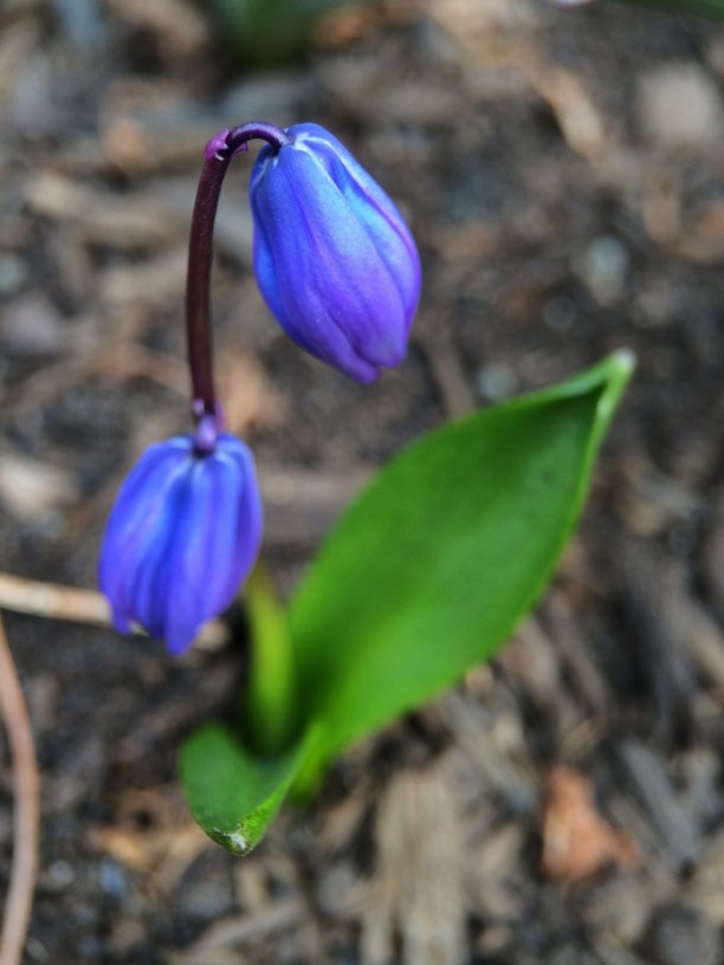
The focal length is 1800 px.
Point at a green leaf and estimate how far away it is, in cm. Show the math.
Pixel: (408, 590)
Edge pixels: (199, 821), (628, 353)
Span in pixels = √((628 − 199)² + (821 − 353)²) = 635 px
Real span ≈ 4.1 cm
Distance from the camera = focal length × real span / span in pixels = 1800 × 4.1 / 635 = 11.6 cm
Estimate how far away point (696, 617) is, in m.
0.139
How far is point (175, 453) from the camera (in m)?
0.106
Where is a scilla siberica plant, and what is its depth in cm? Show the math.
Pixel: (390, 537)
Edge pixels: (243, 850), (367, 176)
Span in pixels = √((367 − 243)² + (850 − 176)²) = 685 px
Real span ≈ 4.2 cm
Distance from the camera = focal length × real span / span in pixels = 1800 × 4.2 / 685 = 11.0 cm
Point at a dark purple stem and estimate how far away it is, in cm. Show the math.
Pixel: (205, 256)
Edge pixels: (202, 447), (231, 128)
Span in pixels = √((231 − 202)² + (447 − 128)²) = 320 px
Real span ≈ 1.8 cm
Distance from the camera = focal length × real span / span in pixels = 1800 × 1.8 / 320 = 10.1 cm
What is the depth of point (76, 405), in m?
0.145
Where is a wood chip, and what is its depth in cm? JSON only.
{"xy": [580, 831], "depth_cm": 12.9}
